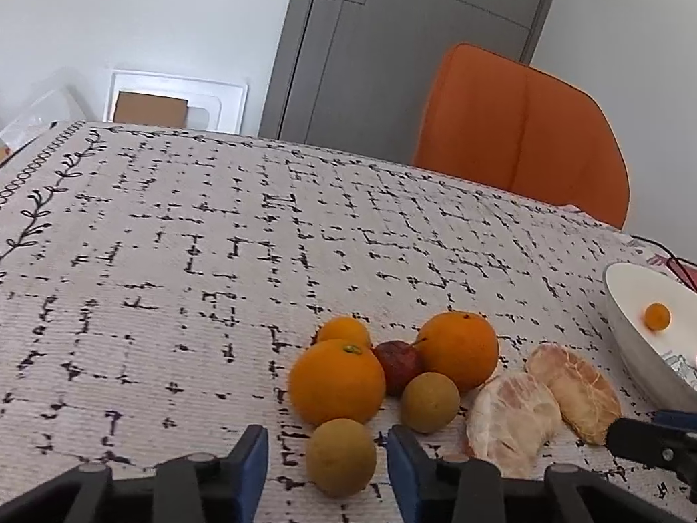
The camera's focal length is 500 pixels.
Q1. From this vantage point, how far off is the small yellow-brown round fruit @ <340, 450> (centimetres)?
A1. Roughly 17.0 centimetres from the viewpoint.

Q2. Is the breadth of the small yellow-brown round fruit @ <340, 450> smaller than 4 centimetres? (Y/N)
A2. Y

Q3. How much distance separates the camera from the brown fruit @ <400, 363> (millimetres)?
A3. I'd say 219 millimetres.

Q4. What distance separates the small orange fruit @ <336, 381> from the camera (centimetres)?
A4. The small orange fruit @ <336, 381> sits about 18.7 centimetres away.

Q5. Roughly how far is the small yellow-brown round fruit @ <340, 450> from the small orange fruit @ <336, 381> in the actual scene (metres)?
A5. Roughly 0.029 metres.

